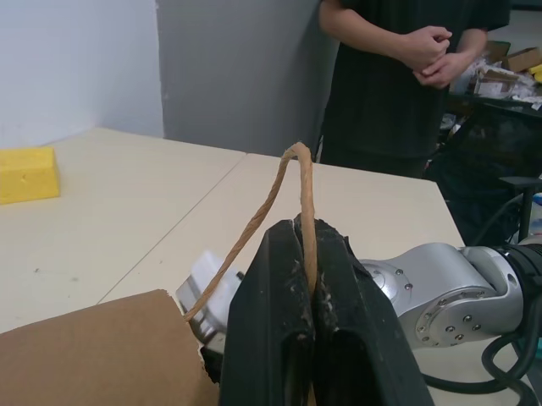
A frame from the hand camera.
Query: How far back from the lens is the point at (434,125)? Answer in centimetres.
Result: I'd say 88 centimetres.
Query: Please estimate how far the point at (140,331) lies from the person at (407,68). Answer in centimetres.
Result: Roughly 89 centimetres.
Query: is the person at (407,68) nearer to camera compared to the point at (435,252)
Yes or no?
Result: no
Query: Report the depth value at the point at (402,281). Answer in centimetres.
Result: The camera is 22 centimetres from the point at (402,281).
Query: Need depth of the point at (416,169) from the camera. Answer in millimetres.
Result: Depth: 924 millimetres.
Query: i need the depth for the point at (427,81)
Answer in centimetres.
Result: I'd estimate 79 centimetres.
